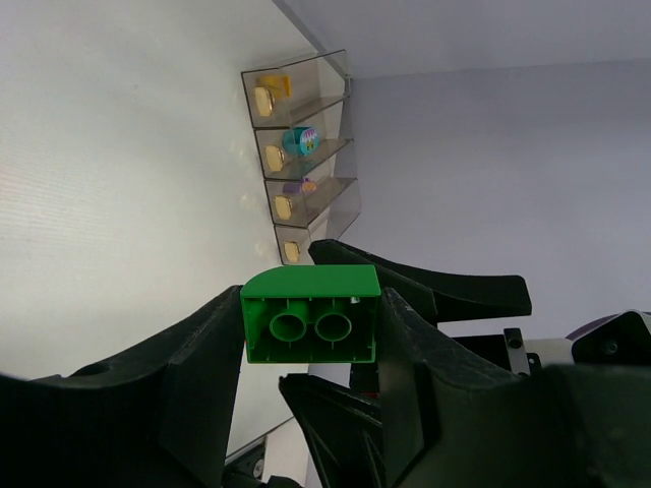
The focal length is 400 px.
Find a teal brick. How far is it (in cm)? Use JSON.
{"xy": [302, 138], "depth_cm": 63.8}
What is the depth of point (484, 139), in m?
0.757
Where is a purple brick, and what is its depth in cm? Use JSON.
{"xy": [292, 187], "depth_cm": 59.9}
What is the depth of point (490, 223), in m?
0.745
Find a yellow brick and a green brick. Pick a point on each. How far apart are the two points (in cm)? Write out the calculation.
Yellow brick: at (273, 85), depth ≈ 53.8 cm
Green brick: at (310, 318), depth ≈ 13.5 cm
Gap across the image ≈ 25.4 cm
Depth gap = 53.8 - 13.5 = 40.3 cm
Straight-line distance = √(gap across the image² + depth gap²) = √(25.4² + 40.3²) = 47.6 cm
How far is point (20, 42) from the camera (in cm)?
31.0
